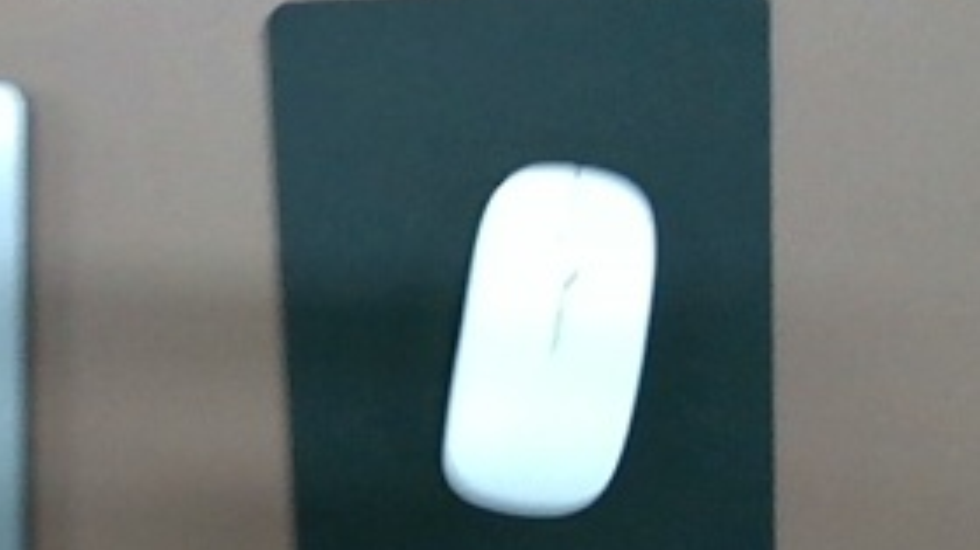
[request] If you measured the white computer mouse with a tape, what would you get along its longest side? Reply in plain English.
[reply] Around 120 millimeters, longest side.
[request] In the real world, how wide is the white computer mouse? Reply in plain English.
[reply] Maybe 61 millimeters.
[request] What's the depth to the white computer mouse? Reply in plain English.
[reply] I'd estimate 452 millimeters.
